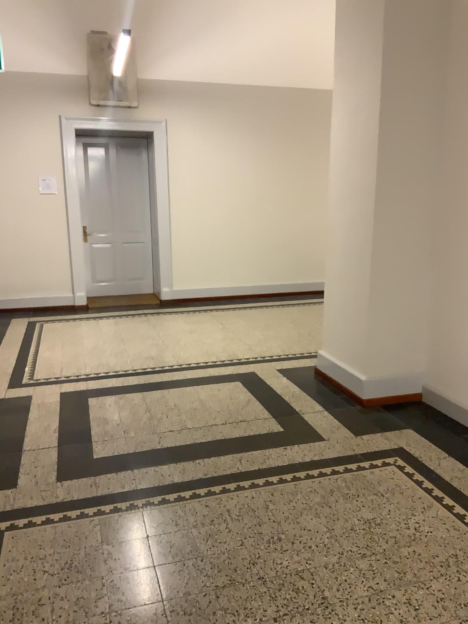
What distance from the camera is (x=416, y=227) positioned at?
3635 mm

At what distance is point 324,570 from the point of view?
2.12 metres

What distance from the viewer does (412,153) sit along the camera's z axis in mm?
3492

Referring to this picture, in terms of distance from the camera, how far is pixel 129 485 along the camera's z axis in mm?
2734

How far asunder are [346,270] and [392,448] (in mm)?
1390

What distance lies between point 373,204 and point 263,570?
2.43m

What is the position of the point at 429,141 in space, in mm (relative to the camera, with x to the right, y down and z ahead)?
(1331, -1112, 3535)

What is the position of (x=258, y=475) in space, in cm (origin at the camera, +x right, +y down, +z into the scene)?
(14, 92, 283)

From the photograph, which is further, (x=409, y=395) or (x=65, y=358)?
(x=65, y=358)

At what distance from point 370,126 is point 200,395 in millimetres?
2269

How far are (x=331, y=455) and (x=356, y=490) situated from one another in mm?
351

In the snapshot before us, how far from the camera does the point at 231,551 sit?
223 centimetres

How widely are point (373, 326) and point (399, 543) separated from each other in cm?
168

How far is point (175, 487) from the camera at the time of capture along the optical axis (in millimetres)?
2713

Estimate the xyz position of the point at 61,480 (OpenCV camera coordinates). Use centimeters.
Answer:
(-92, 93, 277)

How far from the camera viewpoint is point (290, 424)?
3.45 m

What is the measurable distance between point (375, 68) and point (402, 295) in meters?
1.55

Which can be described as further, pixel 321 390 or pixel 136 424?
pixel 321 390

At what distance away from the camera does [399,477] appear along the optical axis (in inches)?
111

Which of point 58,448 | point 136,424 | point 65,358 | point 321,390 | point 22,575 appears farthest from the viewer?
point 65,358

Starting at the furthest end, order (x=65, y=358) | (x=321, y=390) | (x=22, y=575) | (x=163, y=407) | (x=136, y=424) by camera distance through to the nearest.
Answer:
(x=65, y=358) → (x=321, y=390) → (x=163, y=407) → (x=136, y=424) → (x=22, y=575)

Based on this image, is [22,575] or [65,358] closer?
[22,575]

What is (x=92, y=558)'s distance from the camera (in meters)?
2.19
